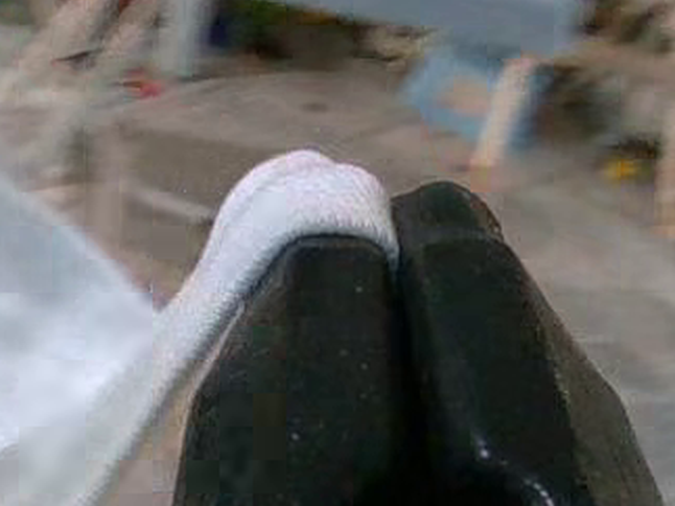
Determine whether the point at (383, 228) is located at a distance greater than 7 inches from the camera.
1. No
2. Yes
1
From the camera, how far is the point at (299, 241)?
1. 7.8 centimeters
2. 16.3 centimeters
1
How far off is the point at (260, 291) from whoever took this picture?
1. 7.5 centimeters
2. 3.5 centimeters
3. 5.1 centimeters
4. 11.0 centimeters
1
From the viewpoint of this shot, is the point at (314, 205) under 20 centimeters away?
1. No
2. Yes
2
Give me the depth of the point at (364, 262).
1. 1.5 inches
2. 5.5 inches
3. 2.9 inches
3
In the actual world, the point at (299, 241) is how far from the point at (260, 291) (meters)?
0.007 meters
